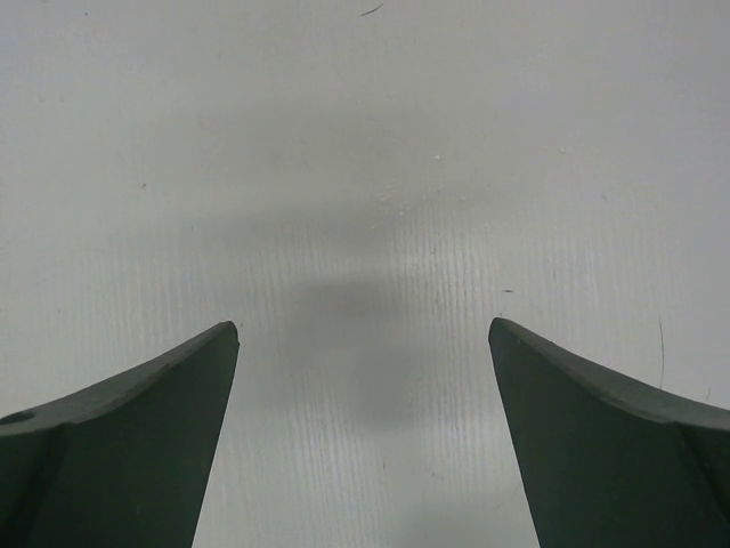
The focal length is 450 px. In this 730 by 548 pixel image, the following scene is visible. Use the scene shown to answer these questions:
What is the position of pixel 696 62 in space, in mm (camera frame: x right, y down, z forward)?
(186, -123, 249)

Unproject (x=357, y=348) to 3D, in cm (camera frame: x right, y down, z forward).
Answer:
(-0.5, 3.8, 24.9)

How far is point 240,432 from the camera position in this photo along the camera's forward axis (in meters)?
0.249

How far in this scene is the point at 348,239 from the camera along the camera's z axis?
9.78 inches

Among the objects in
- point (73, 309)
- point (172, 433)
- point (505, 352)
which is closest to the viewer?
point (172, 433)

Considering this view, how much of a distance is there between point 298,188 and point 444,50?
0.113m

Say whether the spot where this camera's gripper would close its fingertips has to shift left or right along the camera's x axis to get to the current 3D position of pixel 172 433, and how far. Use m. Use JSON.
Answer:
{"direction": "left", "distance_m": 0.043}

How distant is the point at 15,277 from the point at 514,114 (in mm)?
295

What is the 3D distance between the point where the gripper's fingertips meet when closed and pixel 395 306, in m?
0.102

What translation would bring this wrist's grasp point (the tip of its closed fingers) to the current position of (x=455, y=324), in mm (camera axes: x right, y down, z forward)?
(52, 8, 102)

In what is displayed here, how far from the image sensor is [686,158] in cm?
25.2

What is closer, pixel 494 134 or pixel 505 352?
pixel 505 352

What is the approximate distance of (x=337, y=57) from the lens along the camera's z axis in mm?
247

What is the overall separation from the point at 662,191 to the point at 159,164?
0.938ft

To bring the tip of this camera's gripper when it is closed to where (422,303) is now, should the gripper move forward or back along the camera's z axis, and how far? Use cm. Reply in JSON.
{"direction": "forward", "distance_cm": 10.1}

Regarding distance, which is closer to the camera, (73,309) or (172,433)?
(172,433)

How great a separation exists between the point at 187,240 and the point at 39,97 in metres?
0.115

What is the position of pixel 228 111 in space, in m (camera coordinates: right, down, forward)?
(-0.077, -0.094, 0.247)

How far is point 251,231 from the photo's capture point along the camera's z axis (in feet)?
0.811

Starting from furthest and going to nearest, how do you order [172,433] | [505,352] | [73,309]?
[73,309] → [505,352] → [172,433]

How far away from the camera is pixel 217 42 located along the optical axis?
9.71 inches

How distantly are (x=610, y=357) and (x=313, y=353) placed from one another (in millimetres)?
172

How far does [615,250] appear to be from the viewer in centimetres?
25.4

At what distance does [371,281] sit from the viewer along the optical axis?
9.80 inches

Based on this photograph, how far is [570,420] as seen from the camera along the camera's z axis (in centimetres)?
9.4

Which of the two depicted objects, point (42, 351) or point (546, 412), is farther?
point (42, 351)

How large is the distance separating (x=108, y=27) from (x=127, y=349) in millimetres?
180
